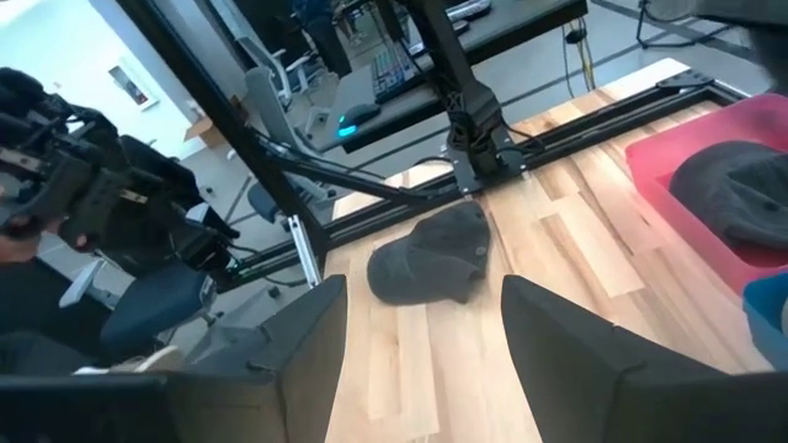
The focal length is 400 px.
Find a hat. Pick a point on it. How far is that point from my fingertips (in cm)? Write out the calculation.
Where the fingertips would meet: pixel (429, 292), depth ≈ 10.9 cm
Hat: pixel (425, 268), depth ≈ 60.0 cm
Forward = object depth - fingertip depth = 60.0 - 10.9 = 49.1 cm
Right of the fingertips ≈ 4.2 cm
Down from the fingertips ≈ 4.8 cm
Total distance = √(forward² + right² + down²) = √(49.1² + 4.2² + 4.8²) = 49.5 cm
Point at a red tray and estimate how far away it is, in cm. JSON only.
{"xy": [754, 121], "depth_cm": 53.2}
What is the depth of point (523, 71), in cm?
297.9
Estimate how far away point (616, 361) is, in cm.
6.2
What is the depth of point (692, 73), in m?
0.678
